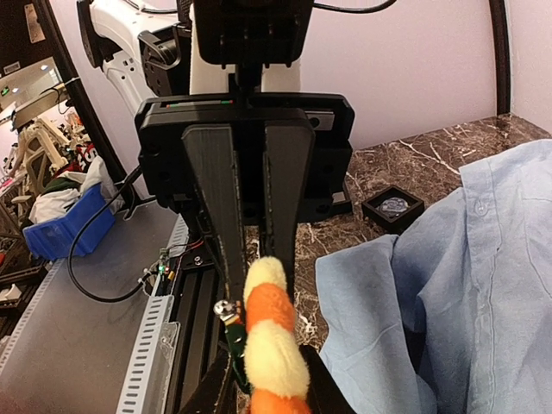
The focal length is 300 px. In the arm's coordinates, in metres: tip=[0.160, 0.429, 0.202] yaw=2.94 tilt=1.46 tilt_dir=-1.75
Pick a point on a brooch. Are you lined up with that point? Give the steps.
Brooch: pixel (231, 317)
Going straight down, the gripper lands at: (269, 357)
Gap right in the image ~ -0.005 m
Gap up in the image ~ 0.000 m
Image right, in the arm's axes = (cos(yaw), sin(yaw)) = (cos(2.94), sin(2.94)) = (-0.980, 0.200)
Image up, in the arm's axes = (-sin(yaw), cos(yaw)) = (-0.200, -0.980)
Move = gap right * image right + gap up * image up = -0.005 * (-0.980, 0.200) + 0.000 * (-0.200, -0.980) = (0.005, -0.001) m
Target = tip + move = (0.160, 0.429) + (0.005, -0.001) = (0.165, 0.428) m
Length of the move = sqrt(0.005**2 + (-0.001)**2) = 0.005 m
Lined up (within 0.02 m)? 0.005 < 0.02, so yes
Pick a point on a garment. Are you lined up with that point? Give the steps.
Garment: pixel (466, 293)
Going straight down, the gripper lands at: (269, 357)
Gap right in the image ~ 0.137 m
Gap up in the image ~ 0.076 m
Image right, in the arm's axes = (cos(yaw), sin(yaw)) = (cos(2.94), sin(2.94)) = (-0.980, 0.200)
Image up, in the arm's axes = (-sin(yaw), cos(yaw)) = (-0.200, -0.980)
Move = gap right * image right + gap up * image up = 0.137 * (-0.980, 0.200) + 0.076 * (-0.200, -0.980) = (-0.149, -0.047) m
Target = tip + move = (0.160, 0.429) + (-0.149, -0.047) = (0.011, 0.382) m
Length of the move = sqrt((-0.149)**2 + (-0.047)**2) = 0.156 m
Lined up (within 0.02 m)? 0.156 >= 0.02, so no
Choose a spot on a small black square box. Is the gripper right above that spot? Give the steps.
Small black square box: pixel (392, 207)
Going straight down, the gripper lands at: (269, 357)
Gap right in the image ~ 0.145 m
Gap up in the image ~ 0.292 m
Image right, in the arm's axes = (cos(yaw), sin(yaw)) = (cos(2.94), sin(2.94)) = (-0.980, 0.200)
Image up, in the arm's axes = (-sin(yaw), cos(yaw)) = (-0.200, -0.980)
Move = gap right * image right + gap up * image up = 0.145 * (-0.980, 0.200) + 0.292 * (-0.200, -0.980) = (-0.200, -0.257) m
Target = tip + move = (0.160, 0.429) + (-0.200, -0.257) = (-0.040, 0.172) m
Length of the move = sqrt((-0.200)**2 + (-0.257)**2) = 0.326 m
Lined up (within 0.02 m)? 0.326 >= 0.02, so no
